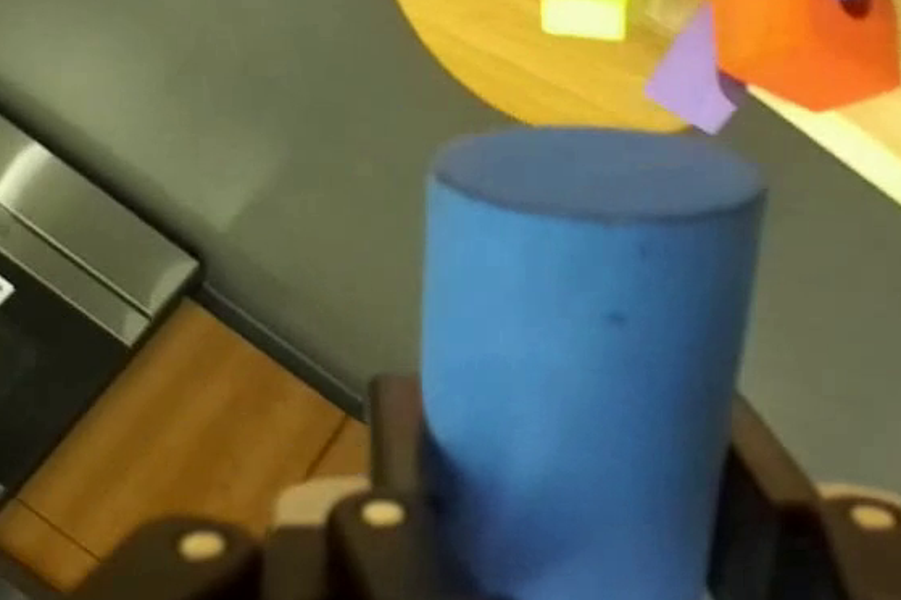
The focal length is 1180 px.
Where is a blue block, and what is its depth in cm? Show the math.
Position in the image: (592, 395)
Edge pixels: (424, 412), (725, 441)
Apparent size = √((725 - 424)² + (441 - 412)²) = 302 px
Physical size ≈ 3.6 cm
Distance from the camera = focal length · physical size / apparent size = 1180 · 3.6 / 302 = 14.1 cm
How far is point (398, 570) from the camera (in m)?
0.114
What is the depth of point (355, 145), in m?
2.219
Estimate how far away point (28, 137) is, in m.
2.786
